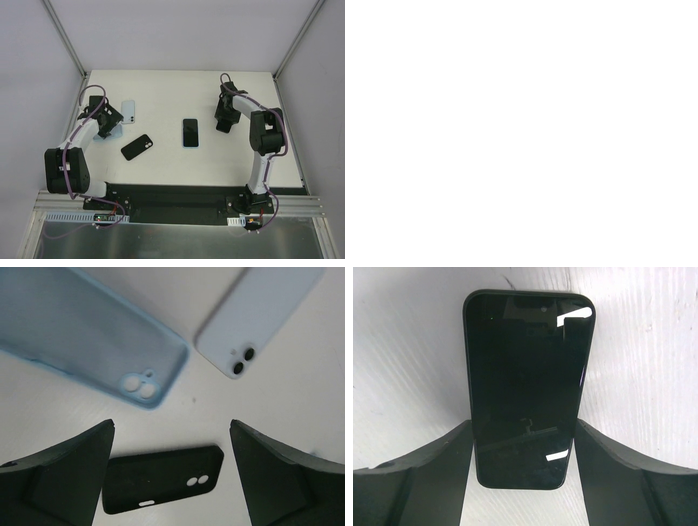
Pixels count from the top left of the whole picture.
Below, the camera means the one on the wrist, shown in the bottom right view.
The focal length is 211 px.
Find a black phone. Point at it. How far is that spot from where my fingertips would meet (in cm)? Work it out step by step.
Where the fingertips would meet: at (524, 424), depth ≈ 14.9 cm
Black phone: at (528, 375), depth ≈ 12.8 cm
Ahead = object depth - fingertip depth = 12.8 - 14.9 = -2.1 cm
Right of the fingertips ≈ 0.3 cm
Down from the fingertips ≈ -3.2 cm
Distance = √(ahead² + right² + down²) = √((-2.1)² + 0.3² + (-3.2)²) = 3.8 cm
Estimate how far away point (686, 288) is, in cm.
11.7
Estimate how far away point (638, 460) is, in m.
0.077
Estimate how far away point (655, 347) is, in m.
0.132
